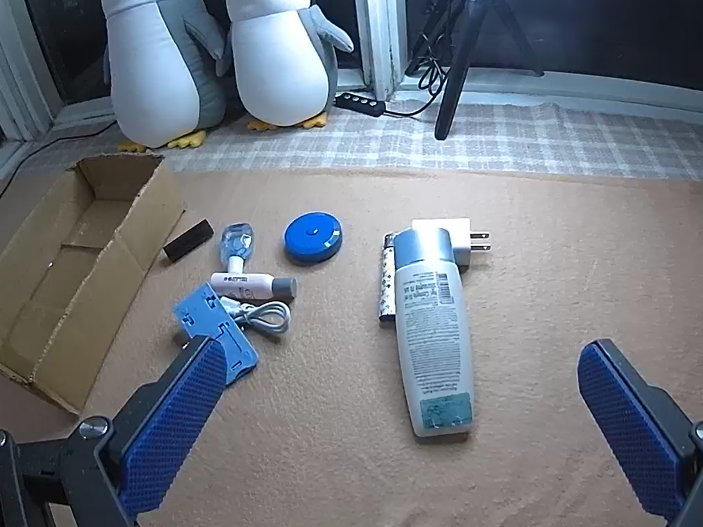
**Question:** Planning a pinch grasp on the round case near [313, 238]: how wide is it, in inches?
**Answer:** I'd put it at 2.0 inches.

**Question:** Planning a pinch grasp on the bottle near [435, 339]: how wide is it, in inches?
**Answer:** I'd put it at 1.9 inches.

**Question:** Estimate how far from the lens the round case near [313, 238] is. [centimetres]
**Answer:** That's 34.9 centimetres.

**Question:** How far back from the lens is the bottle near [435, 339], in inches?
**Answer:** Looks like 10.2 inches.

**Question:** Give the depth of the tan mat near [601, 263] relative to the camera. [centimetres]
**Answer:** Estimated at 32.9 centimetres.

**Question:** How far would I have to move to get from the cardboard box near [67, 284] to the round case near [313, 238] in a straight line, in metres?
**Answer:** About 0.279 metres apart.

